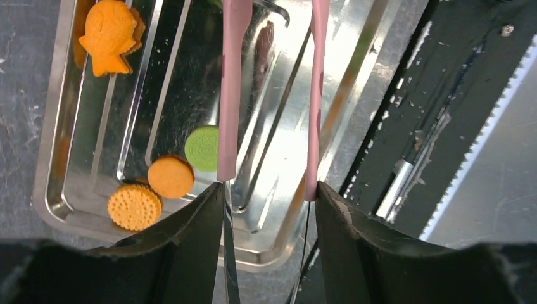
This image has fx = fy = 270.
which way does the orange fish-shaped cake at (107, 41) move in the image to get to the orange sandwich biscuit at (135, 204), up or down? Down
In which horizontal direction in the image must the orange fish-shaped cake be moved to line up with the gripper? Right
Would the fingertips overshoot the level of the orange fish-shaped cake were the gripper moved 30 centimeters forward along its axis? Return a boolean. True
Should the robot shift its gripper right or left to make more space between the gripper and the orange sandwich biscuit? Right
